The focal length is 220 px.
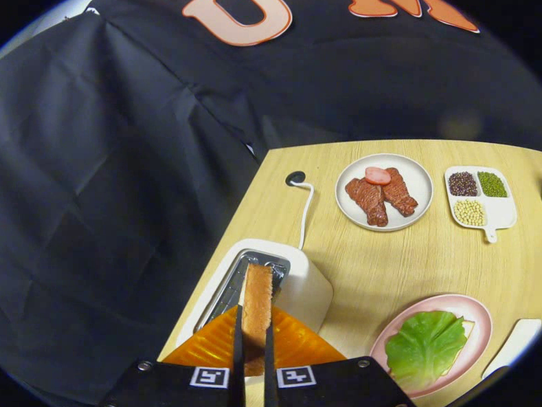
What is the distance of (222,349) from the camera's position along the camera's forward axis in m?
0.081

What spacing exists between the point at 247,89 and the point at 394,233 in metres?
0.750

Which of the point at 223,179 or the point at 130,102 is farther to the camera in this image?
the point at 223,179

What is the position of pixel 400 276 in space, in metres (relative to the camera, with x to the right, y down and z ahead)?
(0.223, 0.136, 0.318)

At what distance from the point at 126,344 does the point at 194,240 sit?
0.623 meters

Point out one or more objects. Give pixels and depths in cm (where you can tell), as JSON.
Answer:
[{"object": "white divided dish", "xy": [501, 214]}, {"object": "leafy greens", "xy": [423, 347]}, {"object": "pale wooden table", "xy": [413, 263], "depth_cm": 32.1}, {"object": "white toaster", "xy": [307, 287], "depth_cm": 23.3}, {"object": "pink plate", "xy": [472, 315]}, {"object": "round white plate", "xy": [352, 206], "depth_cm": 45.6}]

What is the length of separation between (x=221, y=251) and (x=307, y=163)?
0.366 metres

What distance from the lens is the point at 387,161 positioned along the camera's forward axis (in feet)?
1.564

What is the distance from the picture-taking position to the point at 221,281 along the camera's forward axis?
0.906 ft

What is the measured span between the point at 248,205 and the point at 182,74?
2.253ft

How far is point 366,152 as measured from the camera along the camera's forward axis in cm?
55.6

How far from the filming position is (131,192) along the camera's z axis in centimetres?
68.8

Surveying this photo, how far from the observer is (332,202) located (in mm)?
499

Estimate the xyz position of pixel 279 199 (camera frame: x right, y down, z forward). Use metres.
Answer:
(0.024, -0.014, 0.590)

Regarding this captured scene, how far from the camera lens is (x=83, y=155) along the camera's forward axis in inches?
20.97

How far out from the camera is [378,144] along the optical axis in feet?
1.828

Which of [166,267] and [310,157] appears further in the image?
[166,267]

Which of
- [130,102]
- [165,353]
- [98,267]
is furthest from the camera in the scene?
[130,102]
